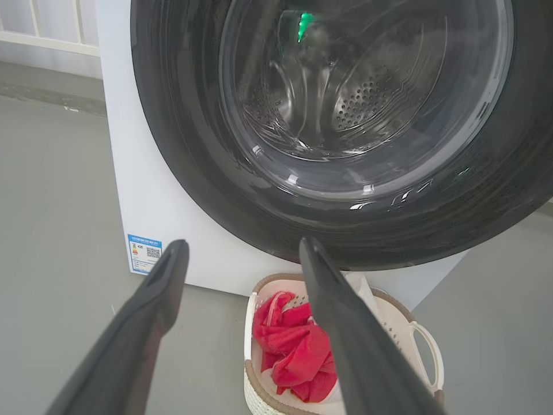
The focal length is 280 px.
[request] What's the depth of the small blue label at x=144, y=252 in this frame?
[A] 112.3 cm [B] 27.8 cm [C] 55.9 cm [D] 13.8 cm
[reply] [C] 55.9 cm
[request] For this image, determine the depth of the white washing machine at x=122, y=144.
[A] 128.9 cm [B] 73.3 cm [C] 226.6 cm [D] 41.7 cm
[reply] [D] 41.7 cm
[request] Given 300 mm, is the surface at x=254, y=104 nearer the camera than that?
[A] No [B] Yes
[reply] [A] No
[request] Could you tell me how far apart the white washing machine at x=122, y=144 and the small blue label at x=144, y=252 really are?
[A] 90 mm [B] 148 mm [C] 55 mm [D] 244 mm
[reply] [D] 244 mm
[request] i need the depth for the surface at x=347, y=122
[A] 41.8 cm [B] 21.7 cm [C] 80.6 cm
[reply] [A] 41.8 cm
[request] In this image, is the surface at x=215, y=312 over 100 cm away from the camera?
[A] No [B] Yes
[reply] [A] No
